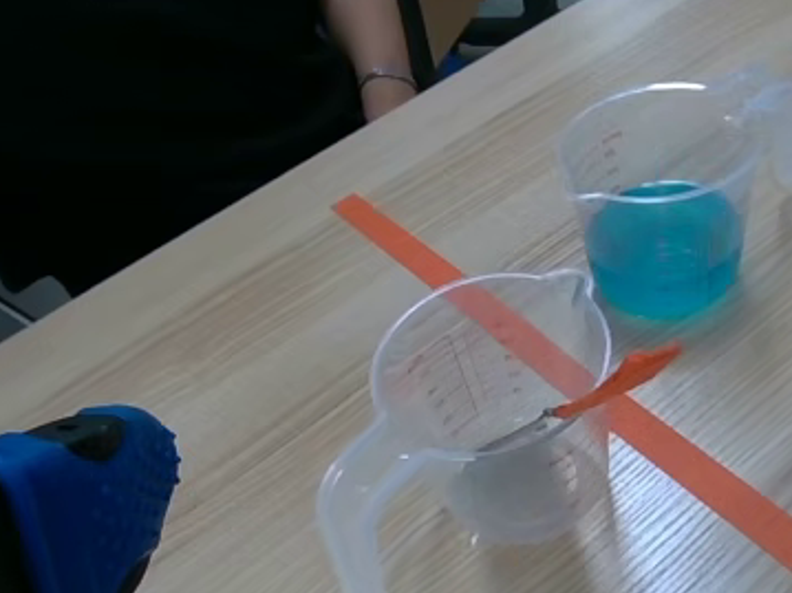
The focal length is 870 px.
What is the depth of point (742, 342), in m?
0.424
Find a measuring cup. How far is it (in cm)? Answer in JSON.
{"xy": [451, 389], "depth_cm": 39.1}
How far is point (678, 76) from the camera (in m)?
0.584
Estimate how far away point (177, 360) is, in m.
0.507
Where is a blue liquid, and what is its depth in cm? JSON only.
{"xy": [667, 259], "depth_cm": 40.2}
